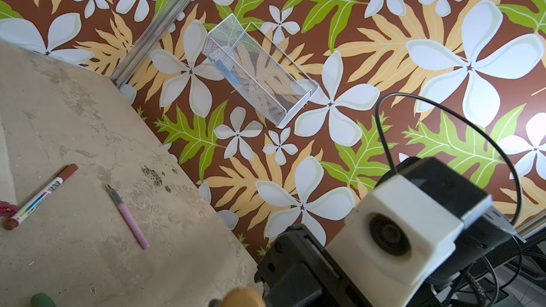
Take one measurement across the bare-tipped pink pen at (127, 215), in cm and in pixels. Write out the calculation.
Physical size ≈ 12.1 cm
Edges: (108, 184), (147, 248)
Apparent size = √((147 - 108)² + (248 - 184)²) = 75 px
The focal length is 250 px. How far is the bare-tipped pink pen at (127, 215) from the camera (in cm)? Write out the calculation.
Depth = focal length · physical size / apparent size = 250 · 12.1 / 75 = 40.3 cm
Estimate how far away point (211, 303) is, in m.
0.090
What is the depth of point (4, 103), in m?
0.369
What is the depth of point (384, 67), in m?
0.627
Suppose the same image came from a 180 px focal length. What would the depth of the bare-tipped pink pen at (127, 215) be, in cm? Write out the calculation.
Depth = focal length · physical size / apparent size = 180 · 12.1 / 75 = 29.0 cm
